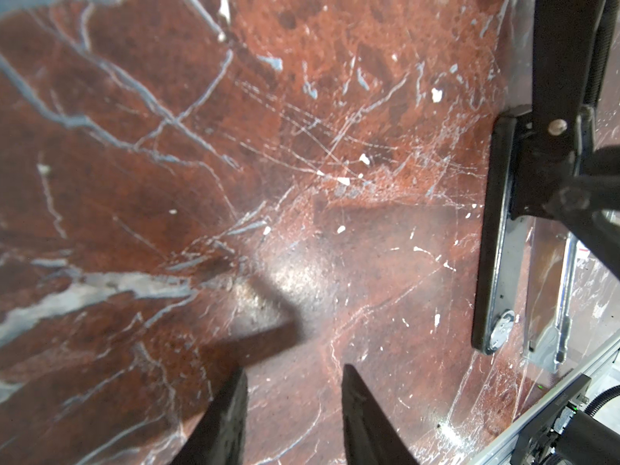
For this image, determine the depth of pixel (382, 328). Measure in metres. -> Roughly 0.133m from the viewpoint.
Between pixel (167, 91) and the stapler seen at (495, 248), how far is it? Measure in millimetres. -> That's roughly 175mm.
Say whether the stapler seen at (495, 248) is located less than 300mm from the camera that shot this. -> Yes.
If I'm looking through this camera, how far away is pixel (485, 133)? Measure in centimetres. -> It's about 13.4cm away.
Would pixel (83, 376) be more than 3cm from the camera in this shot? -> Yes.
